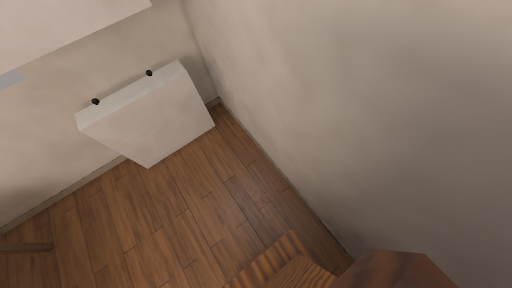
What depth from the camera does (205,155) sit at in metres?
2.177

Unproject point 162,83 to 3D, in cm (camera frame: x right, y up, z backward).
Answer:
(-75.1, 48.6, -154.8)

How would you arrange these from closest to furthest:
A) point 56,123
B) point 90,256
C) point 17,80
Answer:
1. point 17,80
2. point 56,123
3. point 90,256

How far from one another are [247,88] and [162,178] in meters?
1.437

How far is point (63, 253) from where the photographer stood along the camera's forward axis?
184.9 cm

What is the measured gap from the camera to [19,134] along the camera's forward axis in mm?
1456

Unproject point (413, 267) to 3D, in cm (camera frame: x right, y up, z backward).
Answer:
(7.3, -5.7, -8.9)

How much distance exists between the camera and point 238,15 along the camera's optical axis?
879mm

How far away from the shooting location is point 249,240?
1.756m

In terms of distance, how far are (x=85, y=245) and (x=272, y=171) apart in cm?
195.7

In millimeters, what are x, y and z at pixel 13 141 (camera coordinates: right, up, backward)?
(-1845, 19, -1465)

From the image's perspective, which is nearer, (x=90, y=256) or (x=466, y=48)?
(x=466, y=48)

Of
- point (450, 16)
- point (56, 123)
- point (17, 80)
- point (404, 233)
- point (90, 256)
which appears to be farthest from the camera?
point (90, 256)

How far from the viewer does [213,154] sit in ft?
7.133

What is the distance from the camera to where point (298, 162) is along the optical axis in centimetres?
135.6

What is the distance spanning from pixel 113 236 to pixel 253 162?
1.546 metres

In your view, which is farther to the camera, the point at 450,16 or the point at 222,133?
the point at 222,133

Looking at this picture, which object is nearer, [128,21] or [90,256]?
[128,21]

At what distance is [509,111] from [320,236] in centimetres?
166.0

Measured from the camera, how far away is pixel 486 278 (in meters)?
0.561

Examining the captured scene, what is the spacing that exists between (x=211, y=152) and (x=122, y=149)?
834 millimetres

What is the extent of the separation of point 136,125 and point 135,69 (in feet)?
1.536

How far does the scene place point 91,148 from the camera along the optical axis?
1.898 meters
